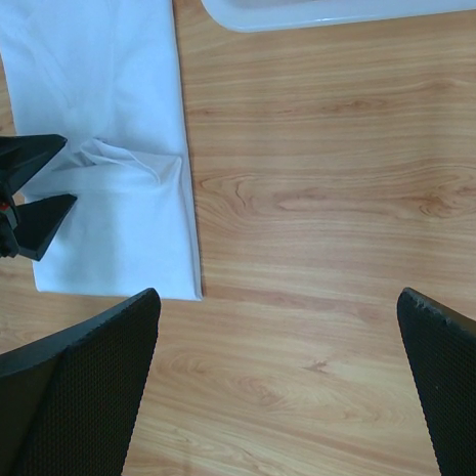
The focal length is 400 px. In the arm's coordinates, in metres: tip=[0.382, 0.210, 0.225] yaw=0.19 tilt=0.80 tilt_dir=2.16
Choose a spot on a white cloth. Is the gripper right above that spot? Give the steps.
White cloth: pixel (92, 67)
Spot straight below the gripper: (372, 236)
Offset right in the picture ≈ -0.294 m
Offset up in the picture ≈ 0.170 m
Picture right, in the arm's axes = (cos(yaw), sin(yaw)) = (cos(0.19), sin(0.19)) = (0.982, 0.189)
Picture up, in the arm's axes = (-sin(yaw), cos(yaw)) = (-0.189, 0.982)
Move = offset right × picture right + offset up × picture up = -0.294 × (0.982, 0.189) + 0.170 × (-0.189, 0.982) = (-0.321, 0.111) m
Goal = tip + move = (0.382, 0.210) + (-0.321, 0.111) = (0.061, 0.321) m
Distance to move = √((-0.321)² + 0.111²) = 0.340 m
Lined up (within 0.02 m)? 0.340 ≥ 0.02, so no
